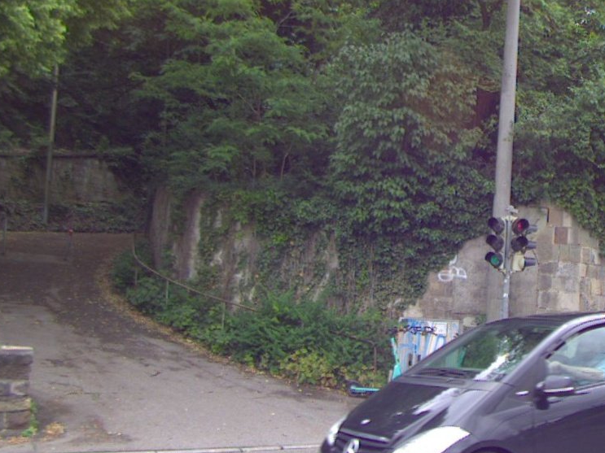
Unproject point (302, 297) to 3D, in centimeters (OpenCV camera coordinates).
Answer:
(3, 127, 1515)

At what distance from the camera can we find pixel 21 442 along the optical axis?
366 inches

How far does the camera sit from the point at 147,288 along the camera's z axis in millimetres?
17984

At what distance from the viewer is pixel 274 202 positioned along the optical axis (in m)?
16.8

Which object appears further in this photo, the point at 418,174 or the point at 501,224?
the point at 418,174

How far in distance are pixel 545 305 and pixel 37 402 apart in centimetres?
859

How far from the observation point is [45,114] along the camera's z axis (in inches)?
1417

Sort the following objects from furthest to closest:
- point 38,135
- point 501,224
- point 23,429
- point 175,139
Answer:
1. point 38,135
2. point 175,139
3. point 501,224
4. point 23,429

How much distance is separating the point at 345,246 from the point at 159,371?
14.3 feet

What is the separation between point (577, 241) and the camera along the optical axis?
14.6 meters

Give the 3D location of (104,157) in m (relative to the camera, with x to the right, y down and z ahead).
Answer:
(-7.92, -2.65, 35.38)

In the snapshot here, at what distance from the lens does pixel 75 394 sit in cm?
1166

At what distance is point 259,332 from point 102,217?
19.6 meters

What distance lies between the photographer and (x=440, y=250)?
15.0 m

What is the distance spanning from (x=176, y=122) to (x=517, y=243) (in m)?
9.57

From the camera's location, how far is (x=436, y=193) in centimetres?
1479

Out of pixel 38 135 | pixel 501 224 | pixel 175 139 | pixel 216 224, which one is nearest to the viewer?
pixel 501 224

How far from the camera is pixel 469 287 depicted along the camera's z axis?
14757 millimetres

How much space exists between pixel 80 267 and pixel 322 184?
25.2ft

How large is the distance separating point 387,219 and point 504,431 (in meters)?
9.63

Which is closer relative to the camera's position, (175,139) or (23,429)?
(23,429)

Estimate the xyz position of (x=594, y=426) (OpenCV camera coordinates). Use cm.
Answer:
(219, 144, 569)

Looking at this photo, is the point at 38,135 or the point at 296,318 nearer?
the point at 296,318
